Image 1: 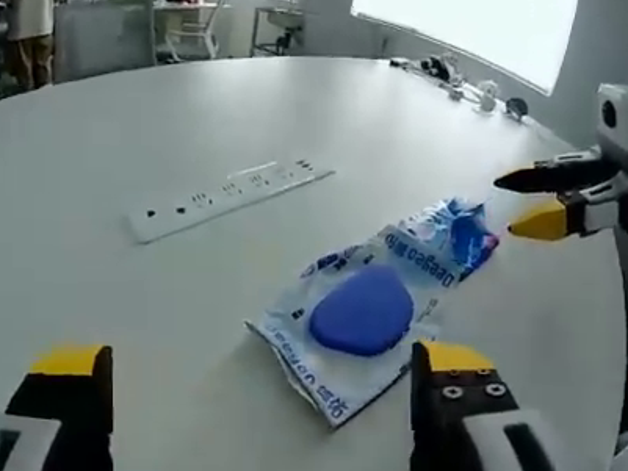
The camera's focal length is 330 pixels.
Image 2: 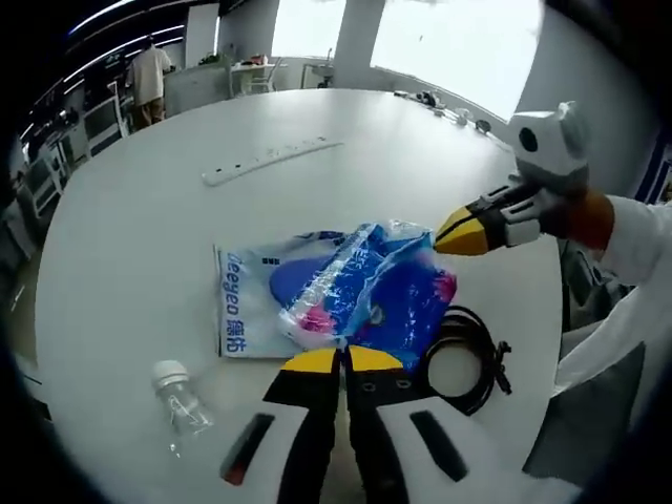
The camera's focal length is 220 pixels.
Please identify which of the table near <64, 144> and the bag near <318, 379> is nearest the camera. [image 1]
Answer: bag
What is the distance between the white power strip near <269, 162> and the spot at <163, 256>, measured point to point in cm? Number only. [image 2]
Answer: 23.2
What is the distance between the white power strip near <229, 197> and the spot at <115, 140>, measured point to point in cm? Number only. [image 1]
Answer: 22.2
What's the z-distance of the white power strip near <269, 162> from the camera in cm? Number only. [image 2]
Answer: 34.3
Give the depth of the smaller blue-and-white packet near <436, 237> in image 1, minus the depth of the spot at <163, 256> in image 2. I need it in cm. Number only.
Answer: 17.3
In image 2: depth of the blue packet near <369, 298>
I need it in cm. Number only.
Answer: 14.9
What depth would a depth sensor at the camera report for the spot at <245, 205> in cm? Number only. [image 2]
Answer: 26.7
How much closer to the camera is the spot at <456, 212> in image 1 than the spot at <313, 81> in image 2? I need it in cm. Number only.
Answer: 194.0
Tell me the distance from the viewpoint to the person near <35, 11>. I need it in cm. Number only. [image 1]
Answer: 120.3
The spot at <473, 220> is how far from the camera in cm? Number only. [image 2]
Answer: 16.6
